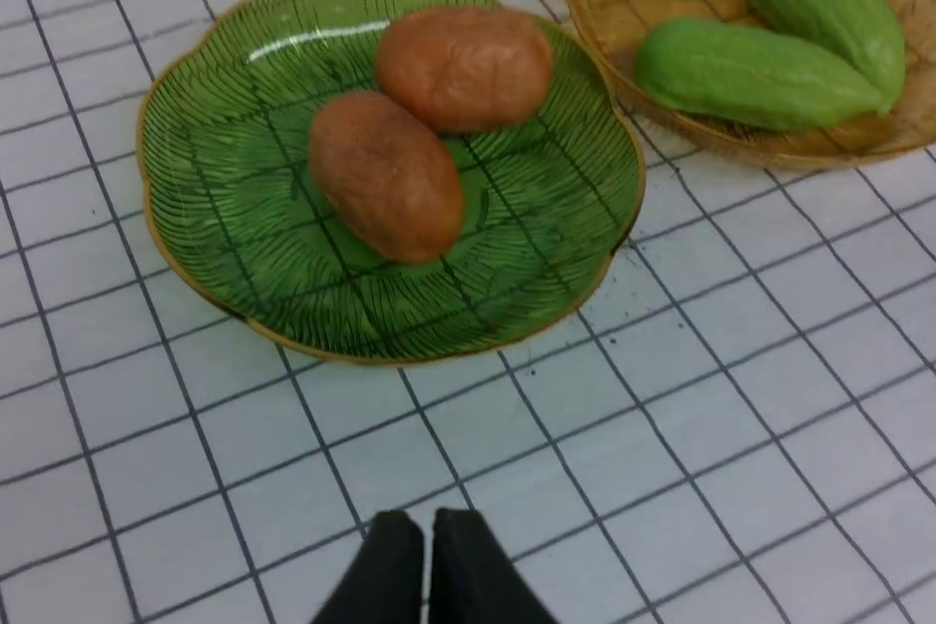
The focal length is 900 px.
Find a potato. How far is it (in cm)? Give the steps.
Position in the image: (381, 163)
Edge pixels: (320, 109), (453, 243)
Size in the image = sqrt((453 - 320)**2 + (243 - 109)**2) = 189 px
Real size ~ 8.8 cm
Distance from the camera = focal length * real size / size in the image = 900 * 8.8 / 189 = 41.9 cm
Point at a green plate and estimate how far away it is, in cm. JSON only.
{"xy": [257, 245], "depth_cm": 45.2}
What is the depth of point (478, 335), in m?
0.428
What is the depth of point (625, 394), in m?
0.428
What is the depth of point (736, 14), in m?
0.560
